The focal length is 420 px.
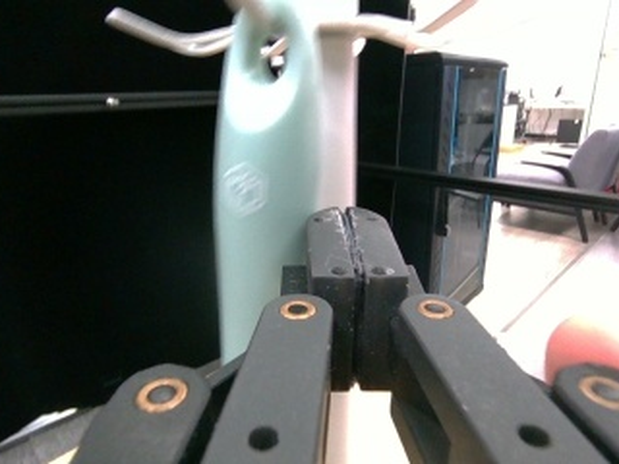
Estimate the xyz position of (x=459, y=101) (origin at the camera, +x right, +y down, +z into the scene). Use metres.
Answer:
(0.522, -0.454, 1.447)

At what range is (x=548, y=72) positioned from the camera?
13.170 feet

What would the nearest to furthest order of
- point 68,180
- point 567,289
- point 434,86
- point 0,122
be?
point 0,122 < point 68,180 < point 434,86 < point 567,289

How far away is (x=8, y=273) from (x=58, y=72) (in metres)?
0.48

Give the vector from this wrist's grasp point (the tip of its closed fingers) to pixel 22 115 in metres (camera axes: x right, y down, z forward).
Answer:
(-0.603, -0.248, 0.761)

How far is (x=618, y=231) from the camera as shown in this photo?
2.91 metres

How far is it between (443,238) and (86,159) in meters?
1.22

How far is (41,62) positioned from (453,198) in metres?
1.36

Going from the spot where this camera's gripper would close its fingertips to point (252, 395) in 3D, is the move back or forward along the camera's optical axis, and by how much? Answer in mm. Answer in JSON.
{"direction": "back", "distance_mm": 58}

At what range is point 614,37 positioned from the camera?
3516 millimetres

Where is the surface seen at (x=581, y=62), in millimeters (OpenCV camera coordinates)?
(2489, -1550, 3762)

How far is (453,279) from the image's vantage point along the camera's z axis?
73.68 inches

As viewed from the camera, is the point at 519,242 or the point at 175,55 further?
the point at 519,242

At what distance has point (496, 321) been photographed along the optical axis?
1895 mm

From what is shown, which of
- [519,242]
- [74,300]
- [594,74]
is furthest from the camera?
[594,74]

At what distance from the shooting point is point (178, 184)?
1.20 m

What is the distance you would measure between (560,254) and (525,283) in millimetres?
548

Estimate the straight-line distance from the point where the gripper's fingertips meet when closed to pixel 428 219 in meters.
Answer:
1.44

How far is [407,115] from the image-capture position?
1.39 m

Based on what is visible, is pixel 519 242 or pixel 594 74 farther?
pixel 594 74

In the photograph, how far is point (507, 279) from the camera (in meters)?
2.29

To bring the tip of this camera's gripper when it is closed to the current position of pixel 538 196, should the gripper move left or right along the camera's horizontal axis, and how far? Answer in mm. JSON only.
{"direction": "right", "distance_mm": 533}

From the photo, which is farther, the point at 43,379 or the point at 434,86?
the point at 434,86

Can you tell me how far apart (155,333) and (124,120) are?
0.63 meters

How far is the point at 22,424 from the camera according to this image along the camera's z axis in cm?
111.4

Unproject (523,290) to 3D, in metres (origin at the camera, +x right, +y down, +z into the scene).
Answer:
(1.114, 0.307, 2.156)

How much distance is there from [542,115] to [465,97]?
11.009 ft
